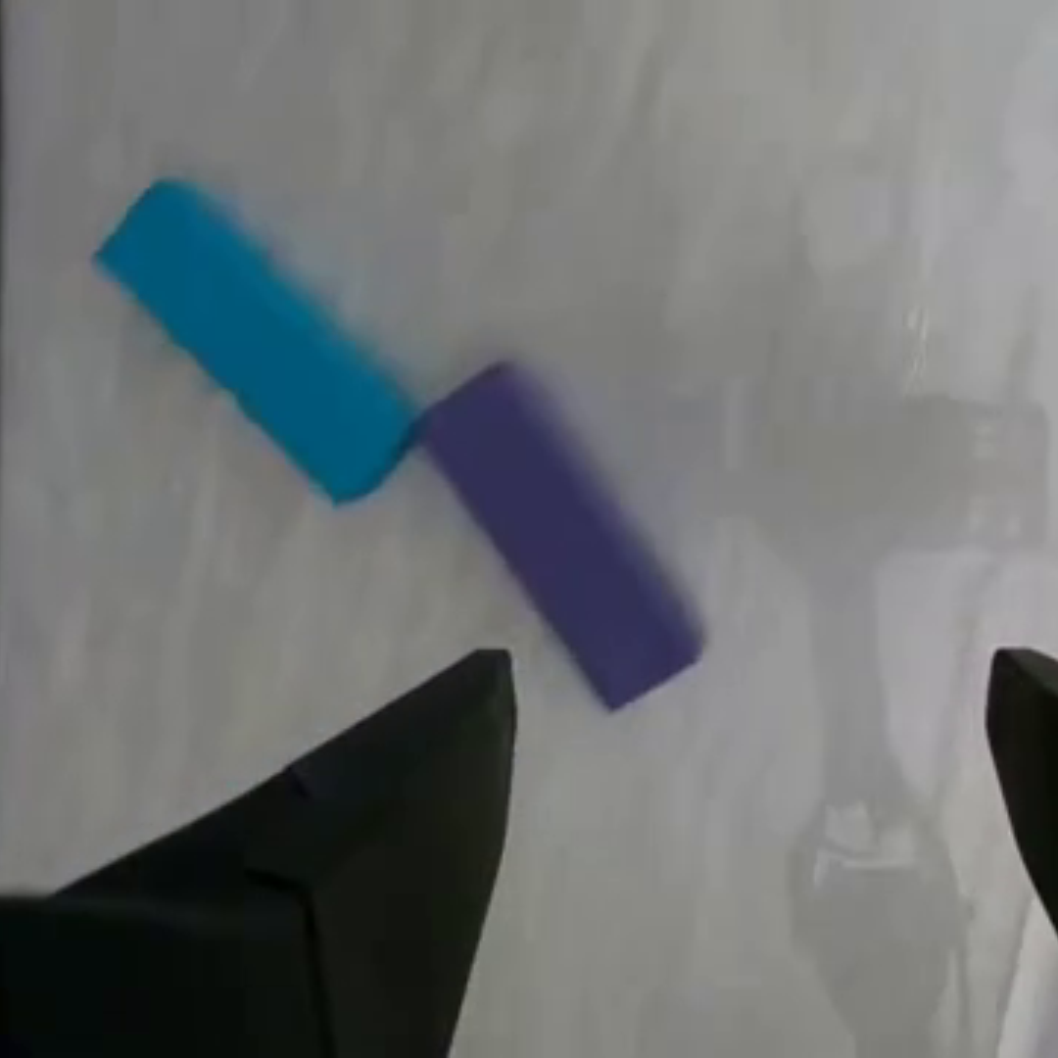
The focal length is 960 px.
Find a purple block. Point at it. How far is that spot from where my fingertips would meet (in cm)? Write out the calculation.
Where the fingertips would meet: at (757, 693), depth ≈ 10.9 cm
Purple block: at (559, 536), depth ≈ 20.3 cm
Forward = object depth - fingertip depth = 20.3 - 10.9 = 9.4 cm
Right of the fingertips ≈ -3.3 cm
Down from the fingertips ≈ -1.7 cm
Distance = sqrt(forward^2 + right^2 + down^2) = sqrt(9.4^2 + (-3.3)^2 + (-1.7)^2) = 10.1 cm
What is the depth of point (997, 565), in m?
0.205
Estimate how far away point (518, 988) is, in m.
0.241
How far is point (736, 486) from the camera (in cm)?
21.0
